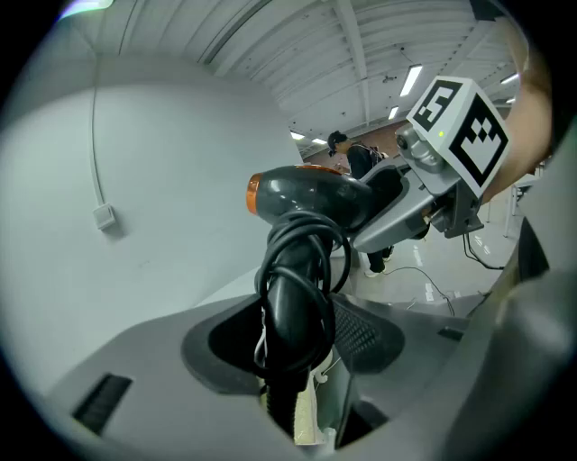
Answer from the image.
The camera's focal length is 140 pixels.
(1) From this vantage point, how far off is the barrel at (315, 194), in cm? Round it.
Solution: 12
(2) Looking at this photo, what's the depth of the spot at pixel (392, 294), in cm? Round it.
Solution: 119
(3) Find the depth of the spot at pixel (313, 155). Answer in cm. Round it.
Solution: 491
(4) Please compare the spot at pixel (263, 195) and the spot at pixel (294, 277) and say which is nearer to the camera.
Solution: spot at pixel (294, 277)
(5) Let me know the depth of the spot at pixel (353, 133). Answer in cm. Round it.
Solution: 417
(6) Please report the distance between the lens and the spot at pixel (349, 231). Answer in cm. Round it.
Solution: 14
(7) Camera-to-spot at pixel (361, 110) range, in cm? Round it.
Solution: 299
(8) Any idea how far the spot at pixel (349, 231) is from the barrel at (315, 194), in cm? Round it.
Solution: 6
